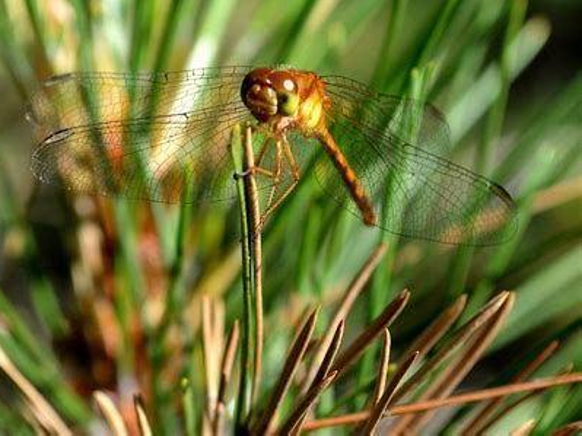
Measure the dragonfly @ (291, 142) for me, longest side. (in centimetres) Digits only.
5.1
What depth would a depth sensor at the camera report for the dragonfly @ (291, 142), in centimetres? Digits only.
17.6
